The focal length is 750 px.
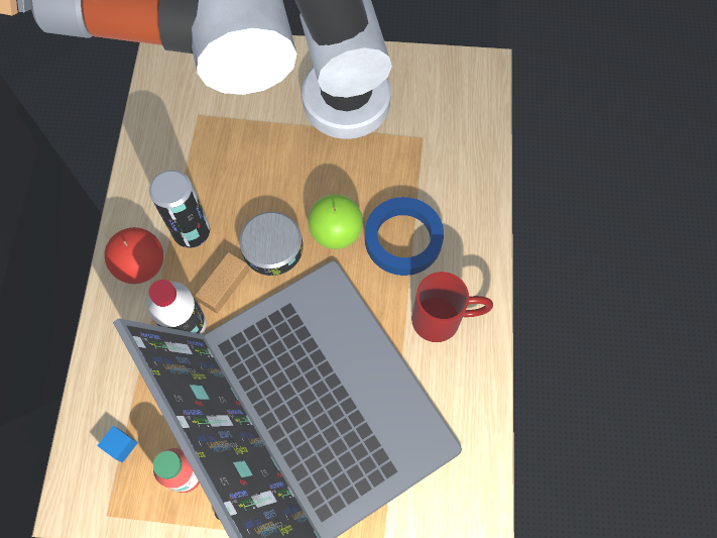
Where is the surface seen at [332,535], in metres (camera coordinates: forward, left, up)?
(0.898, 0.032, -0.321)

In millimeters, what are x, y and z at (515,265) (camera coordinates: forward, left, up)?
(2008, -425, 8)

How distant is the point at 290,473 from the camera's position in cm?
92.5

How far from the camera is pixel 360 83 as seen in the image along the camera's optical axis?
1.01 metres

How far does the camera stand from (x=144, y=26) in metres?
0.74

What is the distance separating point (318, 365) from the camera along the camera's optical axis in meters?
0.97

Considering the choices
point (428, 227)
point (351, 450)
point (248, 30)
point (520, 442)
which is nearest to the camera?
point (248, 30)

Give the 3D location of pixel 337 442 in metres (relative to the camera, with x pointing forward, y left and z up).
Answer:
(0.938, 0.027, -0.218)

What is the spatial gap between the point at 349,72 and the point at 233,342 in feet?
1.27

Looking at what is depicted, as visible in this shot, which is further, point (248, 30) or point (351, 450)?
point (351, 450)

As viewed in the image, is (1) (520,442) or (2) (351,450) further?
(1) (520,442)

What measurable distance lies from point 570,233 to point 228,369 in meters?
1.33

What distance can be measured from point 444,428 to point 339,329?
0.19 meters

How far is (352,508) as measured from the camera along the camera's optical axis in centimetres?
90.9

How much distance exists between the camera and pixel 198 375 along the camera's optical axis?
892 millimetres

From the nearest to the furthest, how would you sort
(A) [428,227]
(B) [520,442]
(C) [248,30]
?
(C) [248,30] < (A) [428,227] < (B) [520,442]

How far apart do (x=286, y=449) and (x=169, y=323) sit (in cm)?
21.4

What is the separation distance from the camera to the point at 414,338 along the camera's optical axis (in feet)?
3.29

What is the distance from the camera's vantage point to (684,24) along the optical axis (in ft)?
7.57

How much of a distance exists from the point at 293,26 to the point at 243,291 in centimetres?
149.2

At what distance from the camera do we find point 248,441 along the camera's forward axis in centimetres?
89.5

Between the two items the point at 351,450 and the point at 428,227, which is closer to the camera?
the point at 351,450

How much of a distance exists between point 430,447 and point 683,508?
44.93 inches
